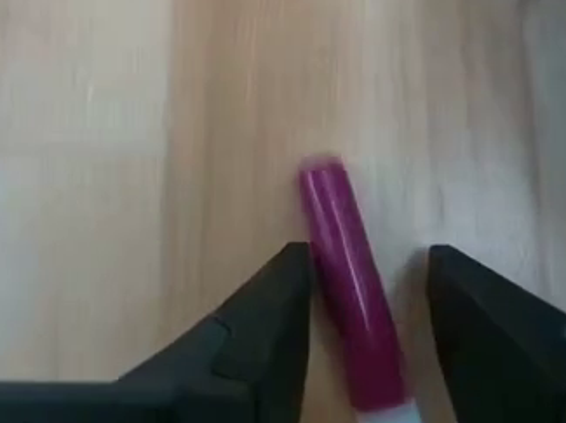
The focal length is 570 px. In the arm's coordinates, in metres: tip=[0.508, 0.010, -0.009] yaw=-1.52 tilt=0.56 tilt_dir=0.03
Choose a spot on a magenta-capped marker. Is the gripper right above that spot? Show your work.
Magenta-capped marker: pixel (350, 307)
Spot straight below the gripper: (371, 263)
Gap right in the picture ≈ -0.004 m
Gap up in the picture ≈ -0.008 m
Picture right, in the arm's axes = (cos(yaw), sin(yaw)) = (cos(-1.52), sin(-1.52)) = (0.051, -0.999)
Picture up, in the arm's axes = (-sin(yaw), cos(yaw)) = (0.999, 0.051)
Move = gap right × picture right + gap up × picture up = -0.004 × (0.051, -0.999) + (-0.008) × (0.999, 0.051) = (-0.008, 0.004) m
Target = tip + move = (0.508, 0.010) + (-0.008, 0.004) = (0.500, 0.014) m
Length of the move = √((-0.008)² + 0.004²) = 0.009 m
Lined up (within 0.02 m)? 0.009 < 0.02, so yes
